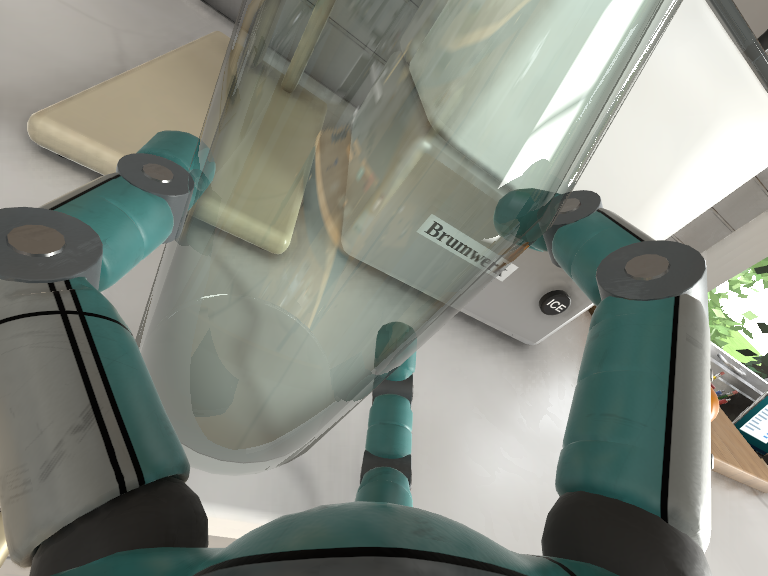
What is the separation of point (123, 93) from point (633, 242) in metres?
0.286

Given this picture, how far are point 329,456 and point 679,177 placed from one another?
28.8 centimetres

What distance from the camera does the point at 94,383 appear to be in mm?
51

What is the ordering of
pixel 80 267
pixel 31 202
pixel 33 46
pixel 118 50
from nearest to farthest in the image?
pixel 80 267 < pixel 31 202 < pixel 33 46 < pixel 118 50

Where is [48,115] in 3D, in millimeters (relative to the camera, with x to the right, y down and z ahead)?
(-167, -86, 181)

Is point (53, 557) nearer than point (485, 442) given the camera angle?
Yes

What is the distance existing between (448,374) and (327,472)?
0.127 meters

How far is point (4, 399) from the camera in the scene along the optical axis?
47 millimetres

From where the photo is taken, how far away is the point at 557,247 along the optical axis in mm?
96

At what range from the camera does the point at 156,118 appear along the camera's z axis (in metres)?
0.230

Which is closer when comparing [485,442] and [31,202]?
[31,202]

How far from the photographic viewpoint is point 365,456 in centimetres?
13.2

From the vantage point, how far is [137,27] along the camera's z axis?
33.7cm

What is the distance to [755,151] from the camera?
0.239 metres

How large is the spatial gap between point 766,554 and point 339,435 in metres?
0.520

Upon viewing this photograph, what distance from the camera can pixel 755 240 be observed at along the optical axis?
0.789 meters

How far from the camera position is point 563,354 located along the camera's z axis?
1.377 ft

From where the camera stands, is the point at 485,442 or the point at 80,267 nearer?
the point at 80,267

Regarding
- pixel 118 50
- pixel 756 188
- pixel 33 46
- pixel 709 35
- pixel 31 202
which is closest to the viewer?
pixel 31 202

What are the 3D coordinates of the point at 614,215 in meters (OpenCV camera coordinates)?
(0.056, -0.018, 0.089)

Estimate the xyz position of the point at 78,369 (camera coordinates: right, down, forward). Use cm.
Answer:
(-4.3, 1.1, 5.1)

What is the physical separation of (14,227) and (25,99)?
0.226 meters

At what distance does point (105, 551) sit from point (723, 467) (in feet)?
2.069
